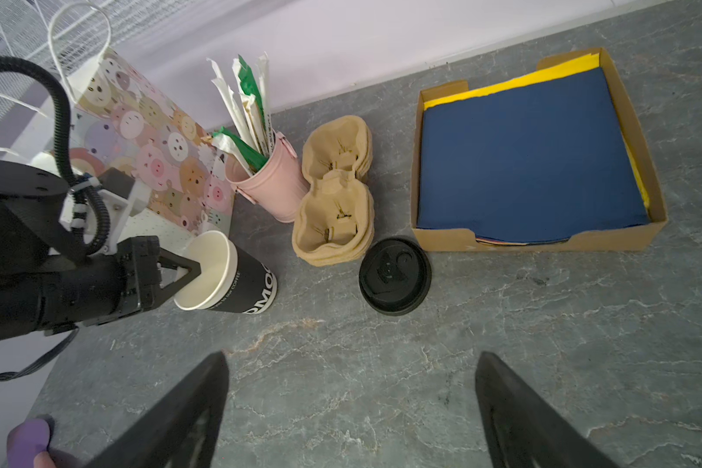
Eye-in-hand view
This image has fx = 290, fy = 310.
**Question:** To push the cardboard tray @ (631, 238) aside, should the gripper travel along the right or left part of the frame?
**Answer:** right

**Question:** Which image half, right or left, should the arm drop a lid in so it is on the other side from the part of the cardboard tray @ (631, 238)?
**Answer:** left

